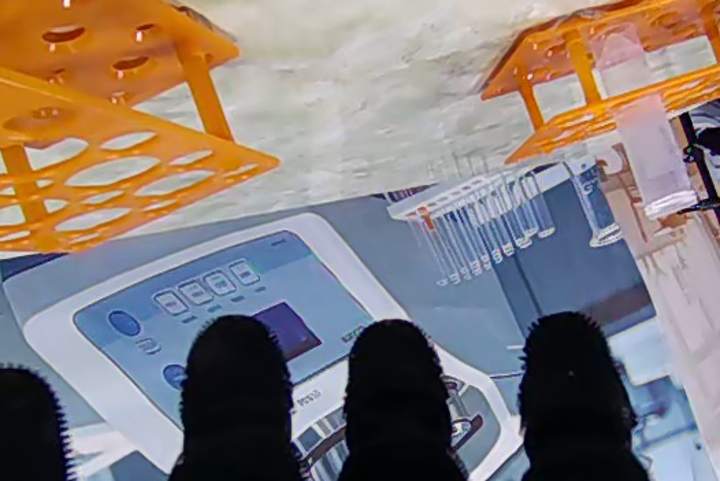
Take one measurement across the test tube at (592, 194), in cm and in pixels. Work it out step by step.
Real span ~ 16.4 cm
Edges: (582, 157), (607, 244)
Span in the image = sqrt((607 - 582)**2 + (244 - 157)**2) = 91 px
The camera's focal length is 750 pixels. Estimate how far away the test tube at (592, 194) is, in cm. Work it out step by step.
Distance from the camera = focal length * real span / span in the image = 750 * 16.4 / 91 = 135.2 cm
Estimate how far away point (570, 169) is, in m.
1.343
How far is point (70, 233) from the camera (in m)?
0.293
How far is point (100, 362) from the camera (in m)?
0.665
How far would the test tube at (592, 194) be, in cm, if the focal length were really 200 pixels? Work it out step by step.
Distance from the camera = focal length * real span / span in the image = 200 * 16.4 / 91 = 36.0 cm
